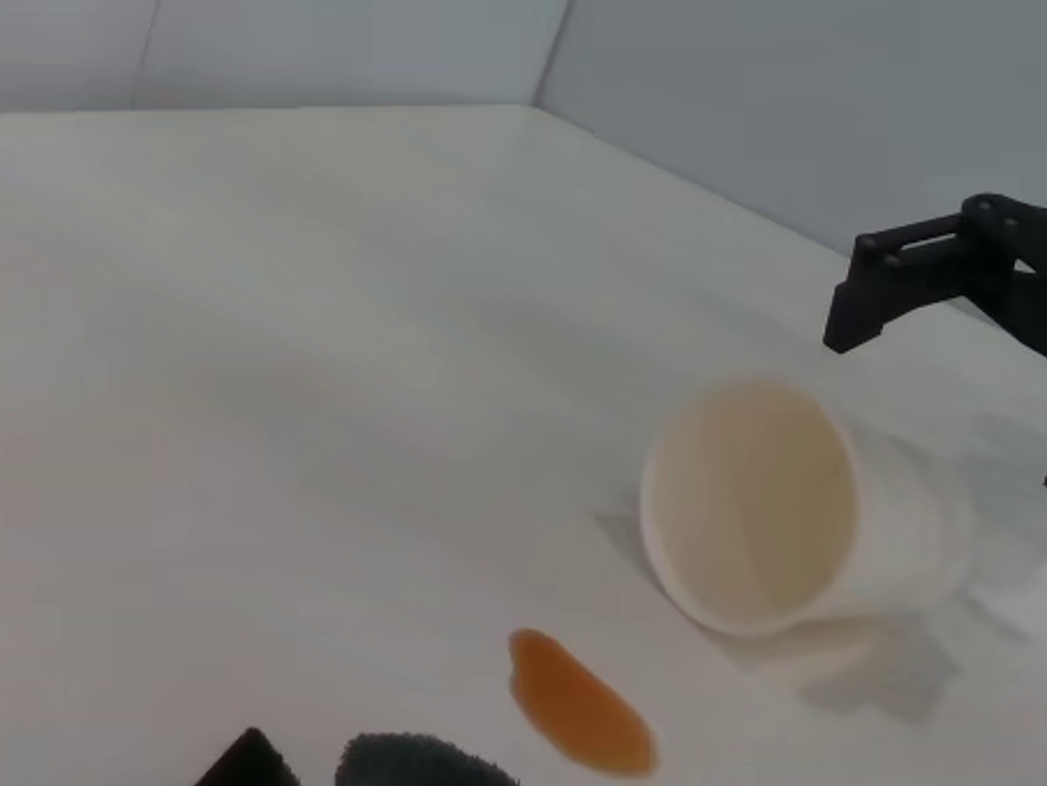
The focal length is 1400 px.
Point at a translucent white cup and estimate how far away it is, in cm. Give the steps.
Pixel: (786, 514)
Opposite edges: (785, 385), (822, 618)
Apparent span = √((822 − 785)² + (618 − 385)²) = 236 px
Physical span ≈ 6.4 cm
Distance = focal length × physical span / apparent span = 1400 × 6.4 / 236 = 38.0 cm
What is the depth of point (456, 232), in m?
0.630
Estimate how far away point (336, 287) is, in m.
0.523
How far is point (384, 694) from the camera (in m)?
0.314
